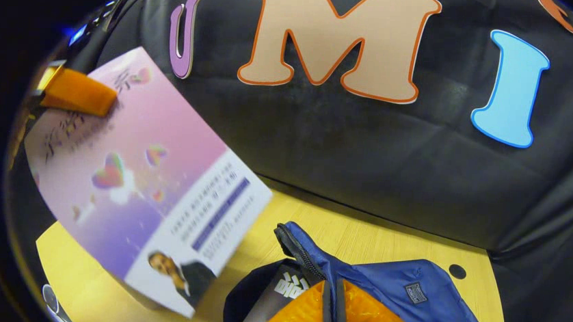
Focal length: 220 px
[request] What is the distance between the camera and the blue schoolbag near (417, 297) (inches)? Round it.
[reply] Estimated at 10 inches.
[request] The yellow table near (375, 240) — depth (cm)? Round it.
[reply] It's about 46 centimeters away.
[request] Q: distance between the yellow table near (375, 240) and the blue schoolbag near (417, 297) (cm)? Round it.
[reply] Best guess: 22 centimeters.
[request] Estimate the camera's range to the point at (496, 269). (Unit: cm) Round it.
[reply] It's roughly 34 centimeters from the lens.
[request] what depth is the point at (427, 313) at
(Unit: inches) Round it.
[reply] It's roughly 8 inches from the lens.
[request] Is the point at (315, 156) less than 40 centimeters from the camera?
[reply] Nope
